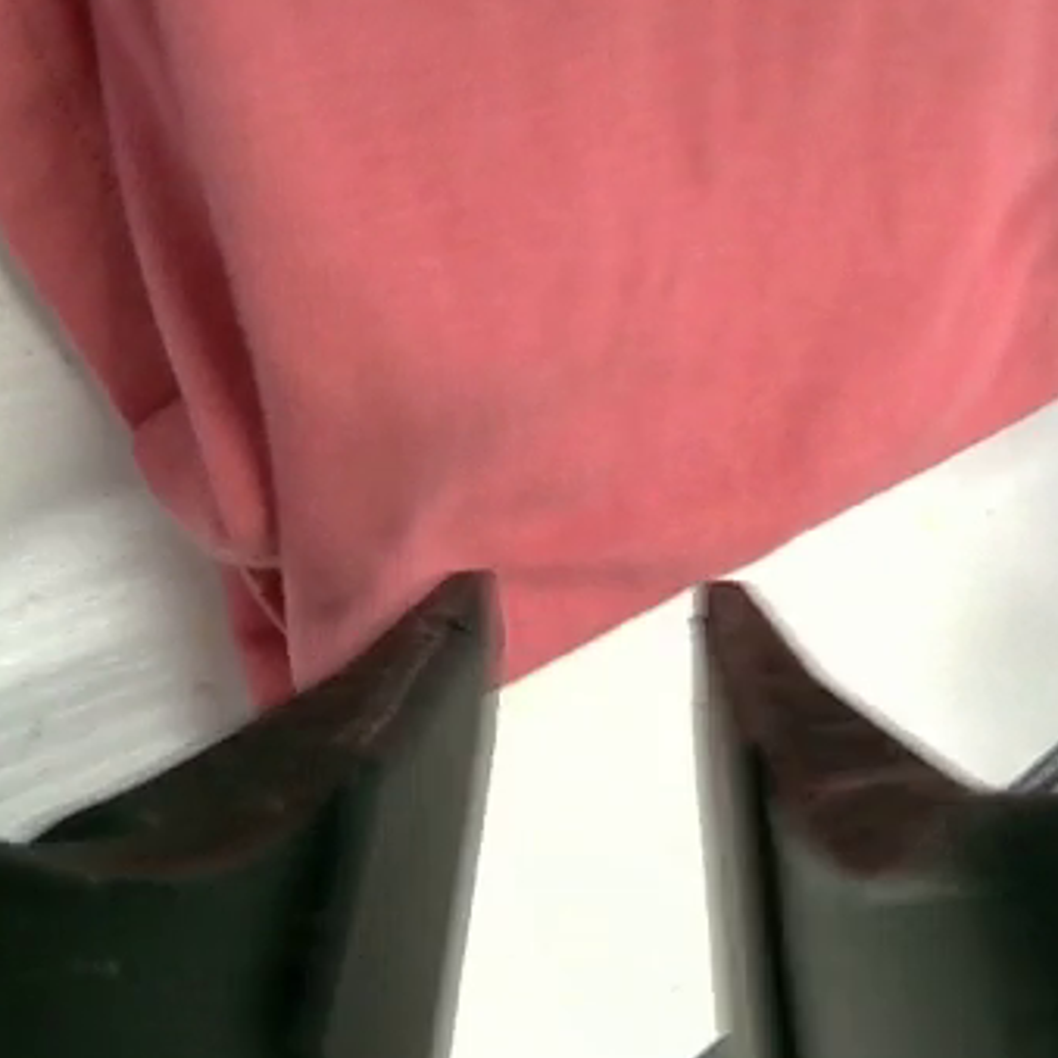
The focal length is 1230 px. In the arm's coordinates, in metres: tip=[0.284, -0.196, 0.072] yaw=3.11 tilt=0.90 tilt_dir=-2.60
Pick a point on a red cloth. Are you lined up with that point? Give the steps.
Red cloth: at (550, 145)
Where the gripper would land if it went straight down: (445, 528)
Error right in the picture ≈ 0.023 m
Error up in the picture ≈ 0.049 m
Picture right, in the arm's axes = (cos(yaw), sin(yaw)) = (cos(3.11), sin(3.11)) = (-1.000, 0.032)
Picture up, in the arm's axes = (-sin(yaw), cos(yaw)) = (-0.032, -1.000)
Move = error right × picture right + error up × picture up = 0.023 × (-1.000, 0.032) + 0.049 × (-0.032, -1.000) = (-0.025, -0.048) m
Goal = tip + move = (0.284, -0.196) + (-0.025, -0.048) = (0.259, -0.244) m
Distance to move = √((-0.025)² + (-0.048)²) = 0.054 m
Lined up (within 0.02 m)? 0.054 ≥ 0.02, so no
